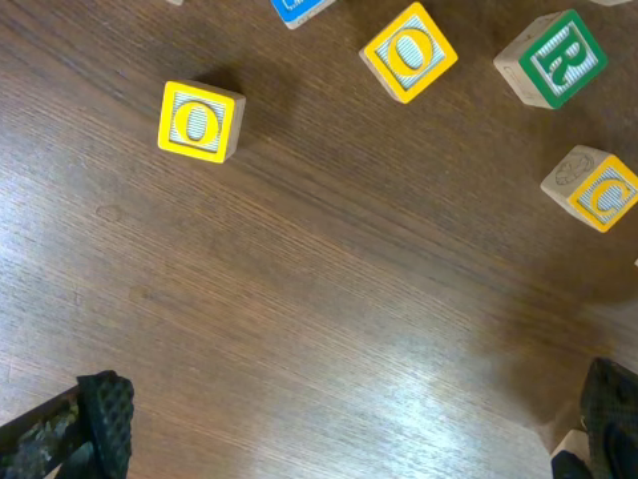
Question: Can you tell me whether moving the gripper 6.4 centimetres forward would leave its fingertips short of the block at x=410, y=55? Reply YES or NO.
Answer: YES

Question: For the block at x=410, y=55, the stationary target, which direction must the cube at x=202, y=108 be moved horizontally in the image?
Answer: Right

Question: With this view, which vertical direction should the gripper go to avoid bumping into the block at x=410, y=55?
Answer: Down

